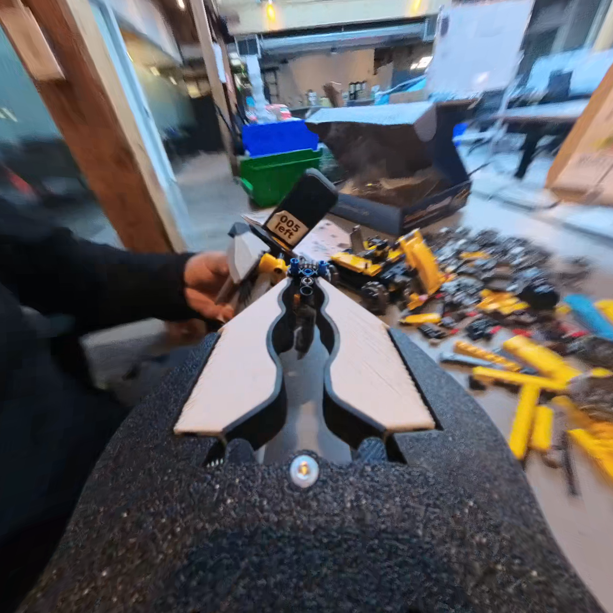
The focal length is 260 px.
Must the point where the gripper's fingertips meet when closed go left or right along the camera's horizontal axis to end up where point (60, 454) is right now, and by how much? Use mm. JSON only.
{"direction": "left", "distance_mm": 200}

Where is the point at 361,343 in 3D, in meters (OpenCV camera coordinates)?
(0.019, 0.013, 0.090)

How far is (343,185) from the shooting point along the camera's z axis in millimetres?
626

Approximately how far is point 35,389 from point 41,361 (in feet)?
0.106

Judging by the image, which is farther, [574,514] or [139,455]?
[574,514]

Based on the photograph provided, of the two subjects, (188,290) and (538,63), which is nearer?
(188,290)

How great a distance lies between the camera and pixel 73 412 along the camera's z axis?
0.241 m

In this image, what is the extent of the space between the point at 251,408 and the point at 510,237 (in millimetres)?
550

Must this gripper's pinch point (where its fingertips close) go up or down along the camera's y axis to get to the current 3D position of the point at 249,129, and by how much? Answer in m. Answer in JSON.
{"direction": "up", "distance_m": 0.628}

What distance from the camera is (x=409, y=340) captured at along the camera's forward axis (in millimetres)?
92

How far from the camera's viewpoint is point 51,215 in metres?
2.987

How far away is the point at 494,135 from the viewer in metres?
2.998

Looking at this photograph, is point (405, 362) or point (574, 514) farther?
point (574, 514)

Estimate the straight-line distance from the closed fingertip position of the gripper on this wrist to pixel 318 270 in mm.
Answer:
12

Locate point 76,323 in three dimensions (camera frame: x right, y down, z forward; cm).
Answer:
(-34.5, 2.5, 38.7)

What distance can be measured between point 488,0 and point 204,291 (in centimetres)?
372.9

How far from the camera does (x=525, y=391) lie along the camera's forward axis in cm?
21.5

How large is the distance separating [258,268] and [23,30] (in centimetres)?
105.9

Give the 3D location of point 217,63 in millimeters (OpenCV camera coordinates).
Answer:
(-1439, -3926, 4148)

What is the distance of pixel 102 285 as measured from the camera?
346mm

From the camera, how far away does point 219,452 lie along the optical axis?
0.060 m

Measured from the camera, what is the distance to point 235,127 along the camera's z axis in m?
4.241

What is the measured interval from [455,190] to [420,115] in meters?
0.190

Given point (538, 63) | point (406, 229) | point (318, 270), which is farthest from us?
point (538, 63)

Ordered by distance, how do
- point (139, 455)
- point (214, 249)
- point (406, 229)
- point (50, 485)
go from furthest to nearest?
1. point (214, 249)
2. point (406, 229)
3. point (50, 485)
4. point (139, 455)

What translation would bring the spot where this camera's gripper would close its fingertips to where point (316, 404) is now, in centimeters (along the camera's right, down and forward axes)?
(1.0, 10.3, 8.2)

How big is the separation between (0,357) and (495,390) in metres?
0.415
